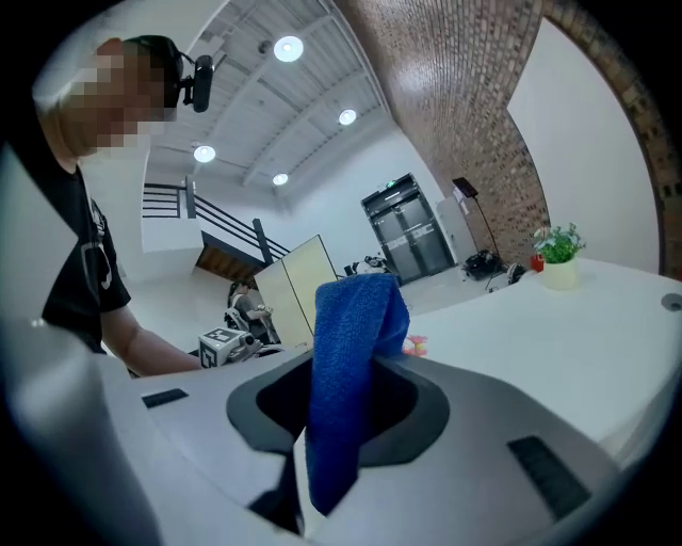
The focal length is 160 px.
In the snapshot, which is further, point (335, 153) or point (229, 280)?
point (335, 153)

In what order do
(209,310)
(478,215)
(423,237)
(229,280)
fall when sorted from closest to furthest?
1. (478,215)
2. (209,310)
3. (229,280)
4. (423,237)

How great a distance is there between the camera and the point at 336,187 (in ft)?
17.64

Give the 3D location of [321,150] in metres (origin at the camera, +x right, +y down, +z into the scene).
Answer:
(-0.780, -4.579, 5.267)

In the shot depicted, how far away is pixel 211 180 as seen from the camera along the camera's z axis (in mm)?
3909

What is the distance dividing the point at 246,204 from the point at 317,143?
335.4 cm

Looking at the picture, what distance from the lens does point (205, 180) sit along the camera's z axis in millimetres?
3719

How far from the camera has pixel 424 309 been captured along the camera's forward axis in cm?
255.3

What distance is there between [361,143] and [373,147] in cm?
47.3

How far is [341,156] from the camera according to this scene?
507.3 centimetres

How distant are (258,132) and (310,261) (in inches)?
180.45

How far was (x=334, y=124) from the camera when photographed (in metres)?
4.33

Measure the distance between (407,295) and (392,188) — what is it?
3.42 meters

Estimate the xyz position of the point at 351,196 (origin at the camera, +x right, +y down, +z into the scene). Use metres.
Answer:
(0.320, -2.566, 5.242)

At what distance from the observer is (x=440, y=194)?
4.14m

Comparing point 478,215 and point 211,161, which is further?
point 211,161

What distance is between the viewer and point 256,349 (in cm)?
26.8
